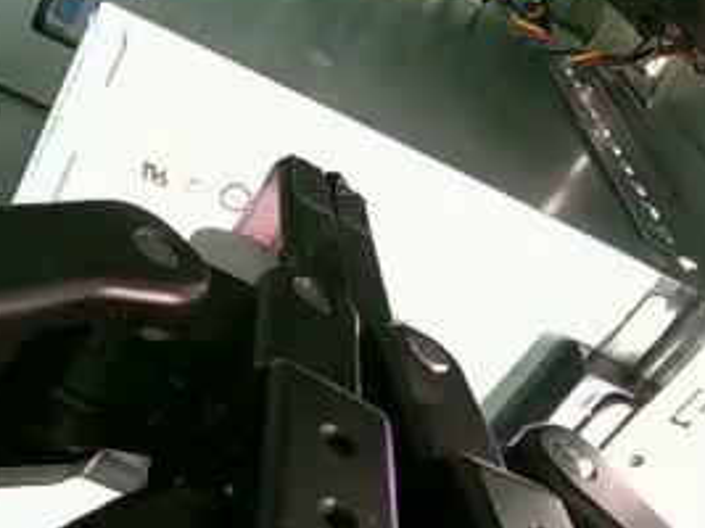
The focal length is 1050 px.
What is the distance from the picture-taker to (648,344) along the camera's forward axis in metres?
0.24

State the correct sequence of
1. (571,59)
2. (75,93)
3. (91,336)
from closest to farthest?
1. (91,336)
2. (75,93)
3. (571,59)

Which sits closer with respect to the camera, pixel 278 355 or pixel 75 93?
pixel 278 355

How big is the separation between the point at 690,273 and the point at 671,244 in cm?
1.3

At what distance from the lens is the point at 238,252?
0.455 ft

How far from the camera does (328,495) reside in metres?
0.09

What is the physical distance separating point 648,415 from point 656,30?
0.09 m

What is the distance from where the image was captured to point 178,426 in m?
0.11

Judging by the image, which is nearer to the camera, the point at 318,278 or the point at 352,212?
the point at 318,278

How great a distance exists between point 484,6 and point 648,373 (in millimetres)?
149

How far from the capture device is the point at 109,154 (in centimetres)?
20.8

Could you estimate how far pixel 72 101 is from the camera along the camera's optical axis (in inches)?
7.95

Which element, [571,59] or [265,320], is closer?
[265,320]

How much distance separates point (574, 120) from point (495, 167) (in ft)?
0.24

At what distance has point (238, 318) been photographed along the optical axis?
0.12m

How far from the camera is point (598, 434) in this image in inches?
9.20

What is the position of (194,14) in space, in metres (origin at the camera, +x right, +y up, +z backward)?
(-0.032, 0.051, -0.211)

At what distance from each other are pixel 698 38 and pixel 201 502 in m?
0.20

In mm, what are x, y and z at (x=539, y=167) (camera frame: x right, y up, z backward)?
(42, 22, -245)

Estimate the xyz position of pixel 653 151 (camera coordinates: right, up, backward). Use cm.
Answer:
(8.2, 3.1, -29.9)

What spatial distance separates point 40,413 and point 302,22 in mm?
155

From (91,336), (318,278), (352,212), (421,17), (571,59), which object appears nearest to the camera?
(91,336)

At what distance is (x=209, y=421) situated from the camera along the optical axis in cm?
11.0
